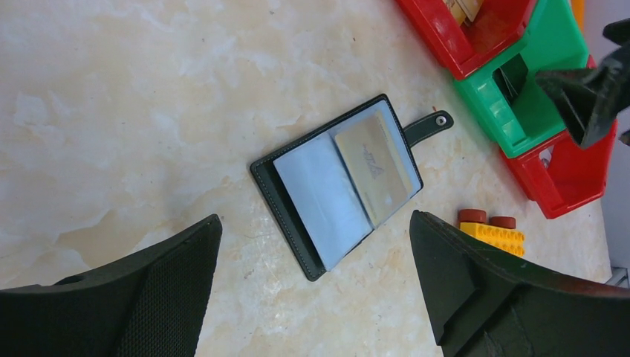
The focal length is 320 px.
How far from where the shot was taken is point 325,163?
0.847ft

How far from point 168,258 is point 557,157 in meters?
0.56

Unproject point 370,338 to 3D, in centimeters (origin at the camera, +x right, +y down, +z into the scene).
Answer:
(4.4, 14.1, 28.2)

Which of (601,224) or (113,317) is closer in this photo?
(113,317)

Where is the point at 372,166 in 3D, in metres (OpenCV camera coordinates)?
(0.046, -0.010, 0.285)

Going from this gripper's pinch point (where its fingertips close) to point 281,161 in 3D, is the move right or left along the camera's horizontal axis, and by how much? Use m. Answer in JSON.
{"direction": "left", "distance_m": 0.029}

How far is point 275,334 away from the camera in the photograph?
234mm

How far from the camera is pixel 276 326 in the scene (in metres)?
0.24

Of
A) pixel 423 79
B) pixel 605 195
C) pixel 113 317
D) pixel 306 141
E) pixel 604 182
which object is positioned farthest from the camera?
pixel 605 195

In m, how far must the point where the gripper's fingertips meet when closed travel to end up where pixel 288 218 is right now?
0.10

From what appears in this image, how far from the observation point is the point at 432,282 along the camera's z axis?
0.12m

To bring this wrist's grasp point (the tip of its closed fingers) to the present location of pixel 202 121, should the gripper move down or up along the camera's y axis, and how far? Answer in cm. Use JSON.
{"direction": "up", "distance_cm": 5.8}

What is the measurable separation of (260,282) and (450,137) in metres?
0.27

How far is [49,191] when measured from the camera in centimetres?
17.1

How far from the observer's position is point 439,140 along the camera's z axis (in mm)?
356

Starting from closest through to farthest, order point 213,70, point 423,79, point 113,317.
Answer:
point 113,317 < point 213,70 < point 423,79

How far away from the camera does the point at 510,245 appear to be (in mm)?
368

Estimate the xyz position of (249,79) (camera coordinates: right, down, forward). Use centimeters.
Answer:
(-5.3, -7.4, 24.0)

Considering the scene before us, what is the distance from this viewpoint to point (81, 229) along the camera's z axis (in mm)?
178

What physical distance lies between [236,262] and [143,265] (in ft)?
0.47

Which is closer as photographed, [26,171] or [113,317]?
[113,317]

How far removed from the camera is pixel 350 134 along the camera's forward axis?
0.27 metres

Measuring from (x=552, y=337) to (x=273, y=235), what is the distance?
7.72 inches

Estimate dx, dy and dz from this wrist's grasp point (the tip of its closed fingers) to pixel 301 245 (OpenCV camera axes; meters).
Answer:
(-0.015, 0.032, 0.096)

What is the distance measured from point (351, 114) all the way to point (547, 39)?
1.069 ft

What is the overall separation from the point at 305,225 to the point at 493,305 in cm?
16.9

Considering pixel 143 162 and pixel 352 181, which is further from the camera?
pixel 352 181
